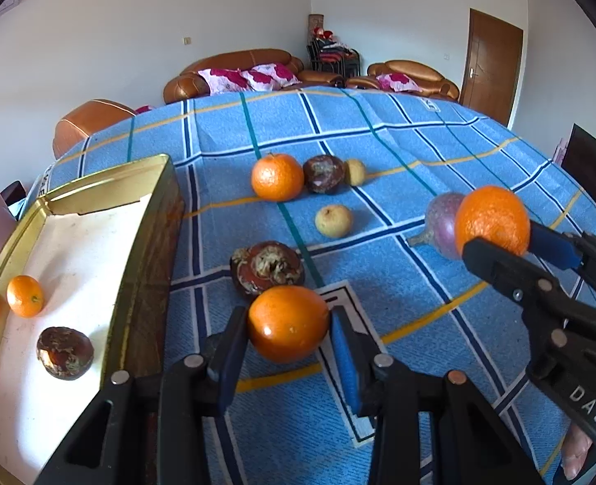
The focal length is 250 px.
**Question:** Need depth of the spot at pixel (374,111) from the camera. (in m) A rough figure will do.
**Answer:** about 0.31 metres

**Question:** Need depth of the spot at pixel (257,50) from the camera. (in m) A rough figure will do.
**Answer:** about 2.42 metres

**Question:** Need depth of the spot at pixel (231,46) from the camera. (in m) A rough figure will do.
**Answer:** about 2.25 metres

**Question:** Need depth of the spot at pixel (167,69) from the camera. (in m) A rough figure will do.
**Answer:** about 1.84 metres

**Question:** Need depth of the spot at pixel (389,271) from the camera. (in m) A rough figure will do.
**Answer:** about 0.17 metres

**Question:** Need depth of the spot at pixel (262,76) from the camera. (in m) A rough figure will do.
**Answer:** about 2.16 metres

